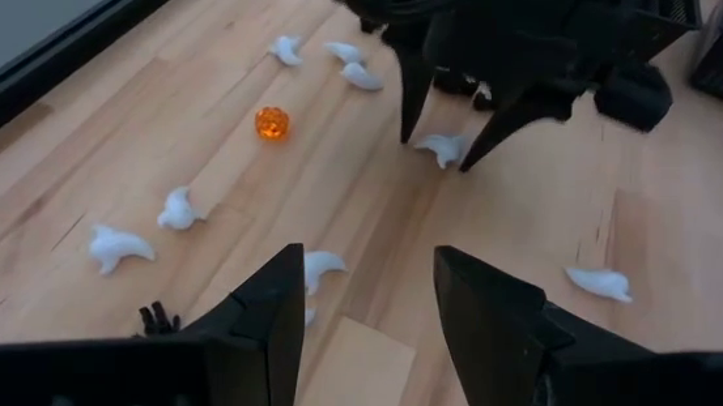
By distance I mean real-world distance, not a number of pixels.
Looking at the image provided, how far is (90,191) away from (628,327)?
318mm

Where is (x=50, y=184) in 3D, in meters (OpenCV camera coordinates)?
(-0.186, -0.011, 0.245)

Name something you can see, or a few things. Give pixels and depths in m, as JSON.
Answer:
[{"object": "Halloween decoration", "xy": [124, 246], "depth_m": 0.224}]

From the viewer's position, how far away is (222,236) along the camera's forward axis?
0.240 meters

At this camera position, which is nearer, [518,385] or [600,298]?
[518,385]

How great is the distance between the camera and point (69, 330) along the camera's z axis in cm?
20.2

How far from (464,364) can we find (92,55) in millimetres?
345

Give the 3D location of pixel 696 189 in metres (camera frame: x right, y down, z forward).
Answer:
(0.235, -0.009, 0.302)

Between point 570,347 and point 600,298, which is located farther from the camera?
point 600,298

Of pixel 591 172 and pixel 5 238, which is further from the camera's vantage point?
pixel 591 172

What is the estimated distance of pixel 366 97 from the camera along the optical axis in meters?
0.316

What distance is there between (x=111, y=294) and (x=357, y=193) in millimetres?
147

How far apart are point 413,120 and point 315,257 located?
0.376 feet

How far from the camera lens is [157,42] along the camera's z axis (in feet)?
1.067

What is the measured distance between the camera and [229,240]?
0.239 metres

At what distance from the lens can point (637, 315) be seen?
243mm

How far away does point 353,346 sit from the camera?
21.5cm

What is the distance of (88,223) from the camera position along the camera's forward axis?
0.234 meters
